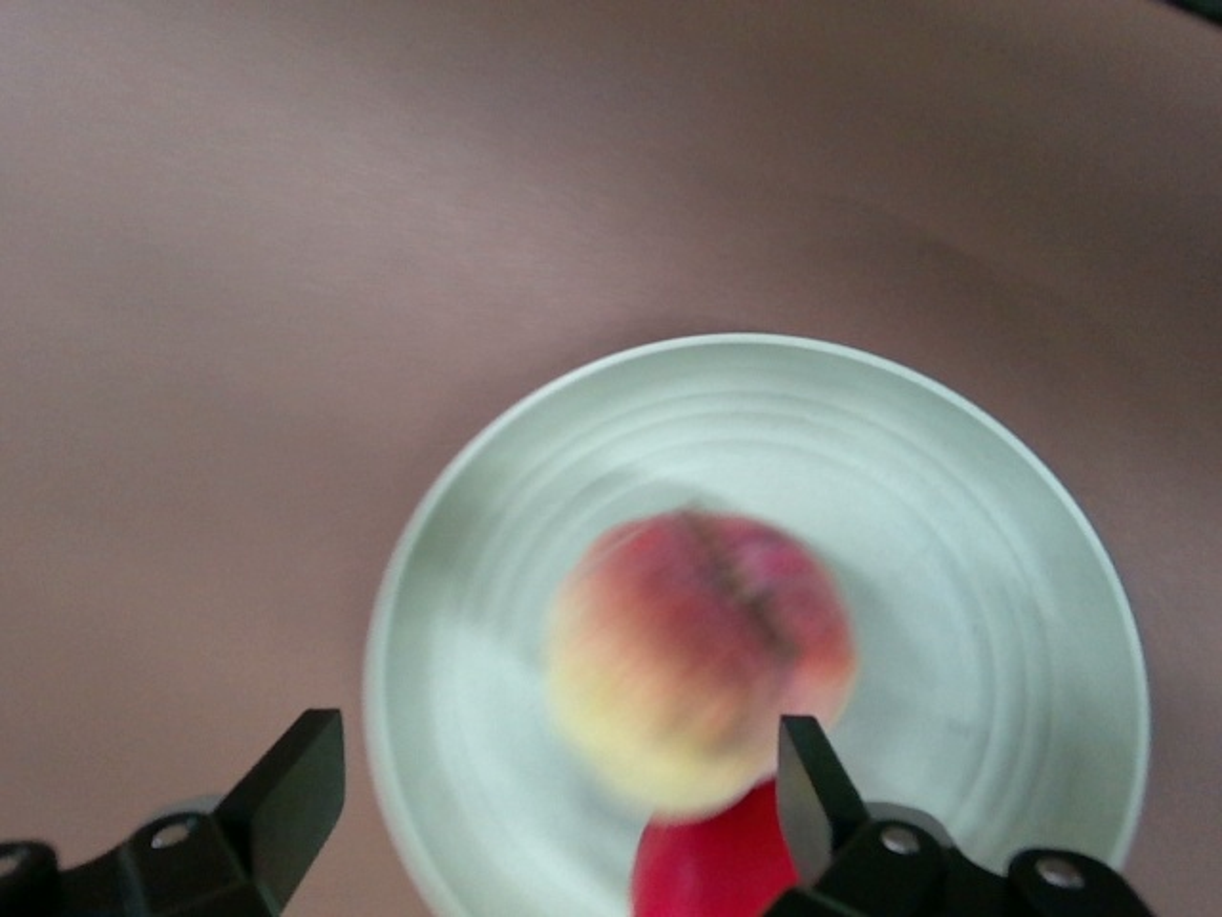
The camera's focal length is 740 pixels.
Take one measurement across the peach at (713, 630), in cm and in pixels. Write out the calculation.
Physical size ≈ 9.2 cm
Edge pixels: (579, 751), (806, 549)
Size in the image = sqrt((806 - 579)^2 + (751 - 549)^2) = 304 px
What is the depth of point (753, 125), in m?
0.23
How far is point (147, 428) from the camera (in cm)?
26.9
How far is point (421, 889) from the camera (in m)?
0.27
